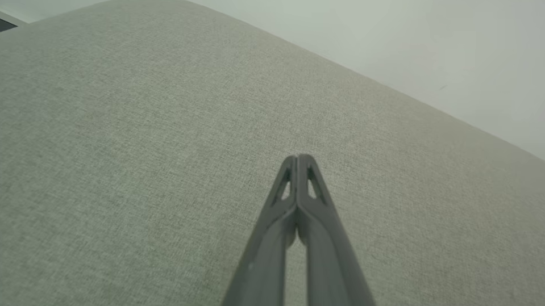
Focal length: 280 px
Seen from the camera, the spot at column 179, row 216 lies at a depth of 175 mm.
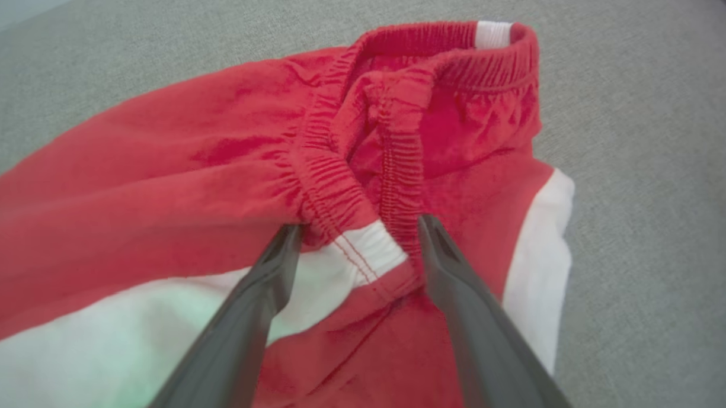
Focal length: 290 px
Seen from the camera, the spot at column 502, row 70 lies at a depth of 122 mm.
